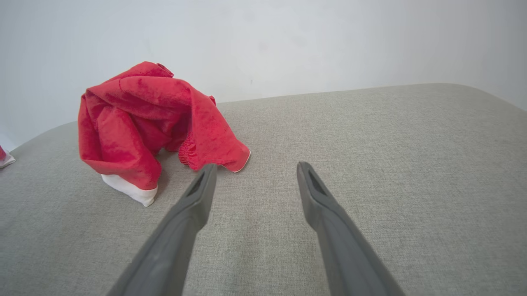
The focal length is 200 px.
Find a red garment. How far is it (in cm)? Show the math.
Pixel: (145, 113)
Endpoints: (79, 140), (218, 110)
Size in the image = √((218 − 79)² + (140 − 110)²) = 142 px
Real size ≈ 14.7 cm
Distance = focal length × real size ÷ size in the image = 200 × 14.7 ÷ 142 = 20.7 cm
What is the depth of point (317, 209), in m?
0.08
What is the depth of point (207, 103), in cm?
20.4
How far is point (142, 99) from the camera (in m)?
0.21
